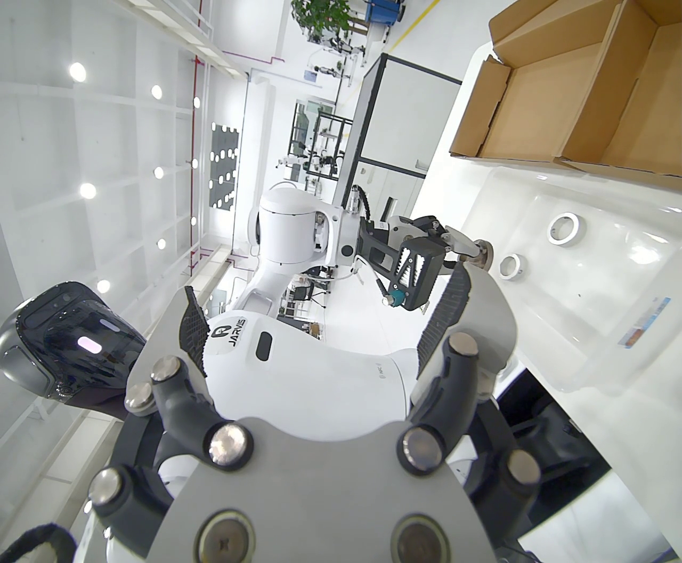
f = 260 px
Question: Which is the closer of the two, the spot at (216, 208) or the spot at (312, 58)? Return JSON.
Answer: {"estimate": "spot at (312, 58)"}

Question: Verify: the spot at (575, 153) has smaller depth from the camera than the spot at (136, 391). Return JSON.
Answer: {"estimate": false}

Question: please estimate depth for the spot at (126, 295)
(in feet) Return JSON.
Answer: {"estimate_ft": 15.2}

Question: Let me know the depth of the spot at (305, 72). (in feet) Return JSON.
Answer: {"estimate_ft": 16.5}

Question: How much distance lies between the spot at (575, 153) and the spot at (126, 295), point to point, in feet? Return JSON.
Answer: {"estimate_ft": 19.4}

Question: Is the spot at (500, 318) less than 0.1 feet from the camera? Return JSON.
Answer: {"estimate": false}

